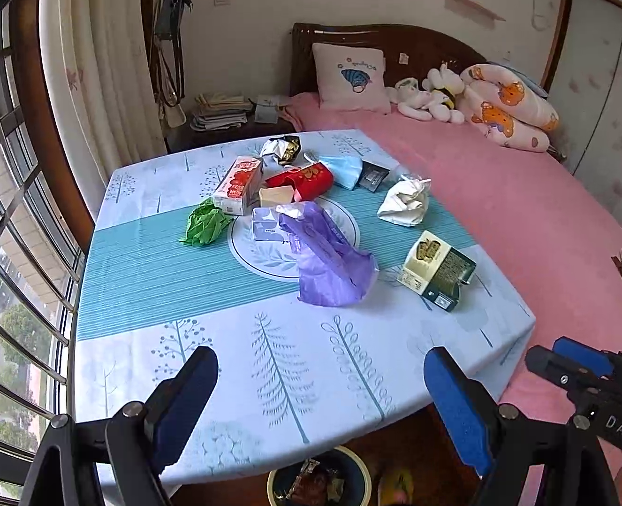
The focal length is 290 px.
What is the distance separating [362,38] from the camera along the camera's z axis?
1.207 m

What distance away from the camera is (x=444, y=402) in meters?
0.087

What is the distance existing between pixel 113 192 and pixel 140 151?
377 millimetres

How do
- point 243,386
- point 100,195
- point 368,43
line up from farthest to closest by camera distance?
point 368,43 → point 100,195 → point 243,386

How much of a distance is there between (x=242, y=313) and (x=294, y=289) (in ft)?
0.246

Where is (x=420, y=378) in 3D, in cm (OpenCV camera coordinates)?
(12.6, 14.3, 29.3)

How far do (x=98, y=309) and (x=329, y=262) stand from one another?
33.0cm

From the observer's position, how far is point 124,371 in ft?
0.888

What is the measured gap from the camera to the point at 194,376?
0.092 meters

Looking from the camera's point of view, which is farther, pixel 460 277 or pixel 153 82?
pixel 153 82

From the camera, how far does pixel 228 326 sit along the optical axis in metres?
0.328

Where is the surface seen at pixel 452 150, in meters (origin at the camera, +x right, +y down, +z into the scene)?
(0.608, -0.455, 1.094)

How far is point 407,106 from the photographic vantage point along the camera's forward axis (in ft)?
4.414

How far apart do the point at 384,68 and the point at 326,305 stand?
146.3 centimetres

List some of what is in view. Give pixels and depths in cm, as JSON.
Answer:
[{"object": "counter", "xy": [140, 284], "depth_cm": 35.9}]

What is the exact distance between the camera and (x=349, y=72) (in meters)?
1.168

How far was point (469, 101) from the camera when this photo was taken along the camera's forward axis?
1429mm

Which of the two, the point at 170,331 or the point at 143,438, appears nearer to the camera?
the point at 143,438
